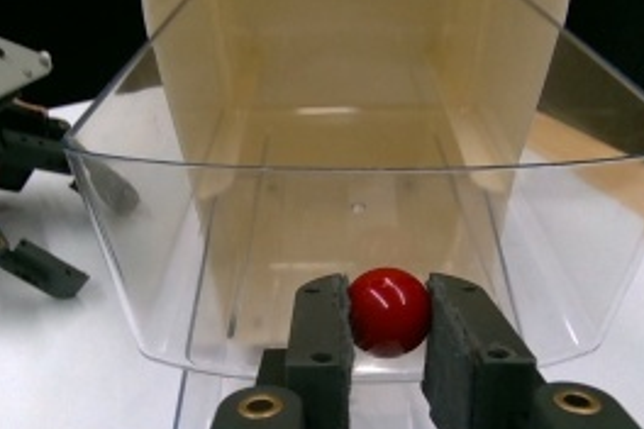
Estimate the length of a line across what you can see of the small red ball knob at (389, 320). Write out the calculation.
True span ≈ 1.6 cm
Endpoints: (389, 269), (389, 357)
Apparent span = 357 - 269 = 88 px
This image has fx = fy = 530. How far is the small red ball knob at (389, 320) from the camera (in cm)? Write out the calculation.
Distance = focal length · true span / apparent span = 530 · 1.6 / 88 = 9.6 cm
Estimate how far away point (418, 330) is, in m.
0.098
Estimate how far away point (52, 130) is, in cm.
33.8
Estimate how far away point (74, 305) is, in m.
0.303
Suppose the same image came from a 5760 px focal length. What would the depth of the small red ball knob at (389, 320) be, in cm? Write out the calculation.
Distance = focal length · true span / apparent span = 5760 · 1.6 / 88 = 104.7 cm
